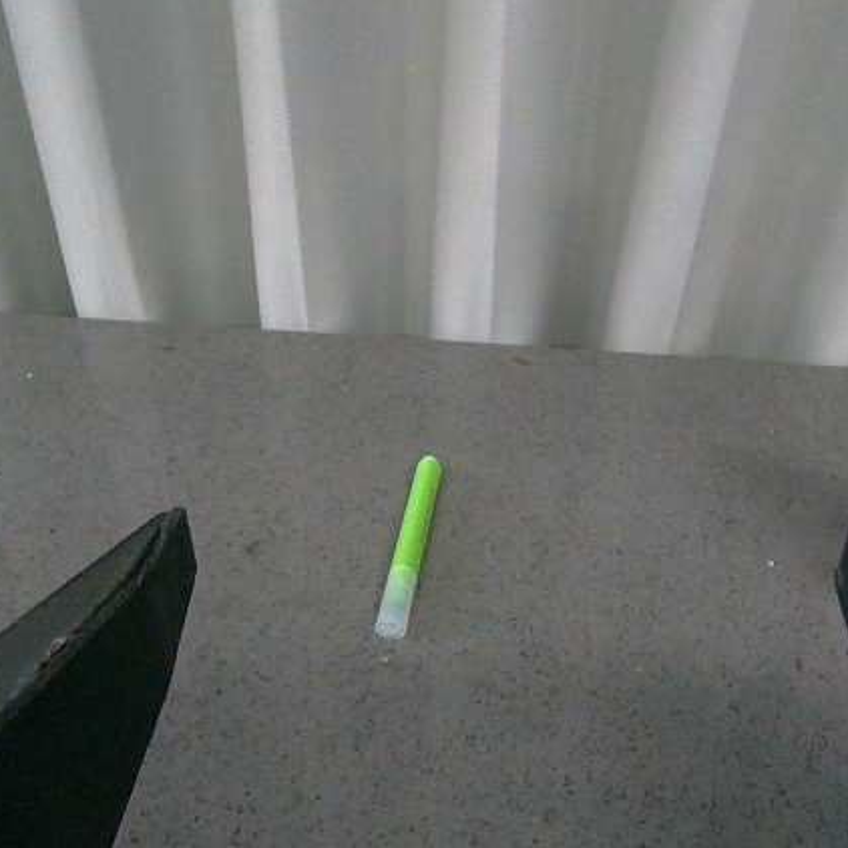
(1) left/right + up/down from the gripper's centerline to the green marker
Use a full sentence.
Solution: Lining the jaws up with the green marker requires a translation of 2.7 cm to the left and 23.6 cm down.
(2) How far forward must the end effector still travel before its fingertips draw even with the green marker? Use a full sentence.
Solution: The forward distance from the fingertips along the gripper's axis to the green marker is 22.4 cm.
